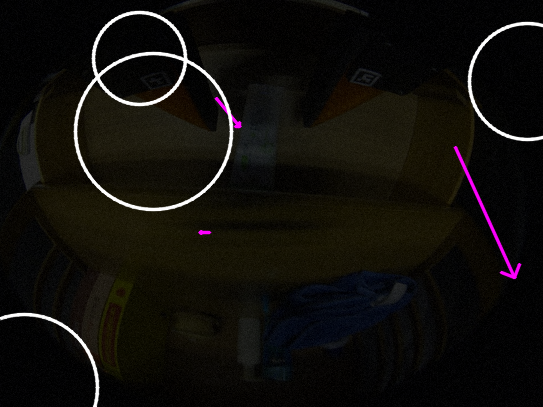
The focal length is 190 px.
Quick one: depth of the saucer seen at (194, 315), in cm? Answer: approximately 26.4cm
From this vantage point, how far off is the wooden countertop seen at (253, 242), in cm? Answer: approximately 14.1cm
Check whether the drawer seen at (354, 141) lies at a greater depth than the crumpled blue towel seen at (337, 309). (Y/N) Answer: Y
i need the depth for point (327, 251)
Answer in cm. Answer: approximately 15.5cm
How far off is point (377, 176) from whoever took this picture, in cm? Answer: approximately 23.9cm
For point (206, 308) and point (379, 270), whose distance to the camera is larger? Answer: point (206, 308)
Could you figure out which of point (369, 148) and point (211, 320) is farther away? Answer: point (211, 320)
